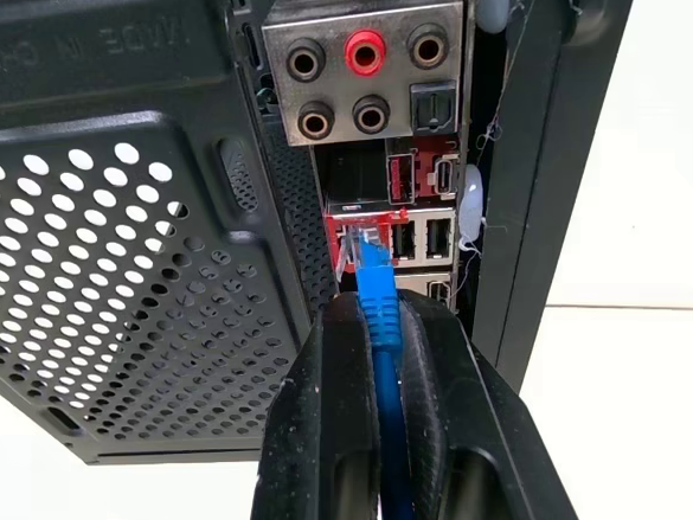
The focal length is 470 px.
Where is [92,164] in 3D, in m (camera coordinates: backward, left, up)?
(-0.096, 0.054, 0.020)

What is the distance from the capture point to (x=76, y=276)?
0.12 metres

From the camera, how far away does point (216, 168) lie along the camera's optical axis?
0.328ft

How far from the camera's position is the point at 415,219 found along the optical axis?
11.5cm

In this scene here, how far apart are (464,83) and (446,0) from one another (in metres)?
0.02

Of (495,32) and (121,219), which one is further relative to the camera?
(121,219)

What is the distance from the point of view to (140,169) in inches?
3.83

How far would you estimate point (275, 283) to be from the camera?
4.88 inches

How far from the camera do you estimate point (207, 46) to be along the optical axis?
0.265ft

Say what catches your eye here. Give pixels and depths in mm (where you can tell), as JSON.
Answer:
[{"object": "red-framed port", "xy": [358, 233], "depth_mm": 118}, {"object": "blue ethernet cable", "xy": [380, 323]}]

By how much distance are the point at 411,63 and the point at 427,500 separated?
75mm

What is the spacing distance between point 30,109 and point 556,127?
0.333 feet

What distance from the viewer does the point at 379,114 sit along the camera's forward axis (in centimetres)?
9.6

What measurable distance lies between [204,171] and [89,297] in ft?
0.19

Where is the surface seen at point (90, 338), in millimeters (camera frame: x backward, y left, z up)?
(-141, 79, -24)

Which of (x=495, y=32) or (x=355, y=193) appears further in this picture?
(x=355, y=193)

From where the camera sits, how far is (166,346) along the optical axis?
14.4cm

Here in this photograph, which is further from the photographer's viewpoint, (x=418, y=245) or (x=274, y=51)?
(x=418, y=245)
